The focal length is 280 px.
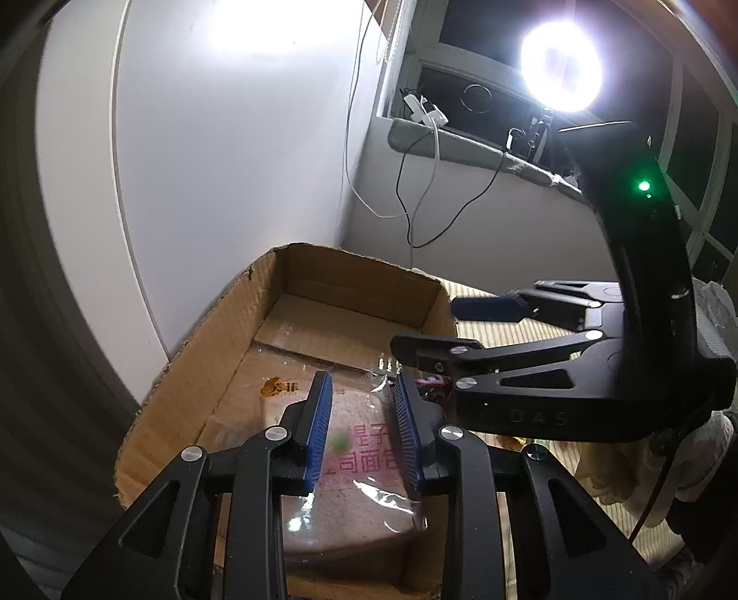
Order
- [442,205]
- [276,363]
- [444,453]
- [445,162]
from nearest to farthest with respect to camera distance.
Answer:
[444,453], [276,363], [445,162], [442,205]

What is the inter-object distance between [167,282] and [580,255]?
2.900ft

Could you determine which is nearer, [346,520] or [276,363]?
[346,520]

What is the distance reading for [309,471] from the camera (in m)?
0.071

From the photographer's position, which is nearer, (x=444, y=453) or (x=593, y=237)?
(x=444, y=453)

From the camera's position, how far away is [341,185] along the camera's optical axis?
19.84 inches

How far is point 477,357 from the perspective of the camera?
105mm

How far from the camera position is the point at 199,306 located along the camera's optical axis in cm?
17.5

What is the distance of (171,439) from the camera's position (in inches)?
5.06

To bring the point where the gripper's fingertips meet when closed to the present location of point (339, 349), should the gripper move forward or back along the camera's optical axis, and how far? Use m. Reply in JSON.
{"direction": "forward", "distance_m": 0.120}

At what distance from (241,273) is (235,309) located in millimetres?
39

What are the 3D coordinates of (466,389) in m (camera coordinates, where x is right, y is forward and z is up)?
(0.035, 0.090, -0.028)

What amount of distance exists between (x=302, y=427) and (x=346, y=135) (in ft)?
1.524

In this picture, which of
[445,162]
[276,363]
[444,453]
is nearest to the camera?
[444,453]

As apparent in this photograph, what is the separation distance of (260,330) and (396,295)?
135 millimetres

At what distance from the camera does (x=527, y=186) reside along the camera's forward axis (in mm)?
562

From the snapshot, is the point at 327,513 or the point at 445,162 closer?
the point at 327,513

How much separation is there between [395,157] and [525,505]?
672 millimetres

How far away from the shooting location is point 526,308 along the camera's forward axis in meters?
0.152

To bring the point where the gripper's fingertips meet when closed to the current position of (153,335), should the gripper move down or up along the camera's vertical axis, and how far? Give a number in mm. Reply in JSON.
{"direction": "up", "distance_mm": 19}

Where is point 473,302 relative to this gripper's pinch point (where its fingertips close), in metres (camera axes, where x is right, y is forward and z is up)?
(0.073, 0.048, 0.038)

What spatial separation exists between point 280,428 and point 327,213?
0.442 meters

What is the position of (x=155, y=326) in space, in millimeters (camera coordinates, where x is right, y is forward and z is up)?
(-116, 127, -11)

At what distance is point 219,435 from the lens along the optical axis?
0.165 metres

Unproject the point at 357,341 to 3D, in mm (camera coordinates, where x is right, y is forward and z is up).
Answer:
(-5, 265, -32)

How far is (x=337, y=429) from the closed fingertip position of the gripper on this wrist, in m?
0.039

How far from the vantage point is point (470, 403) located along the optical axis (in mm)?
88
